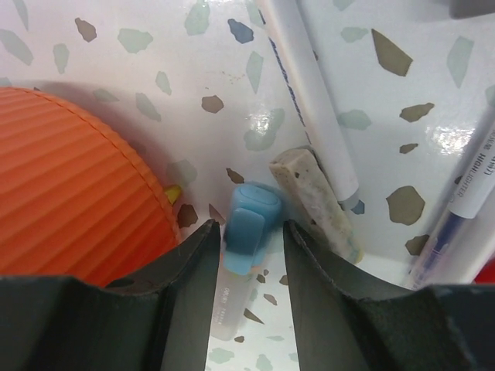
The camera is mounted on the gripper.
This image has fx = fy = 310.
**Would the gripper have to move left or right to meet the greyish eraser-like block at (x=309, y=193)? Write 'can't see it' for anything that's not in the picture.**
Right

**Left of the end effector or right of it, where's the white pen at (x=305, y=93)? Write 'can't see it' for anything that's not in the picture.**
Right

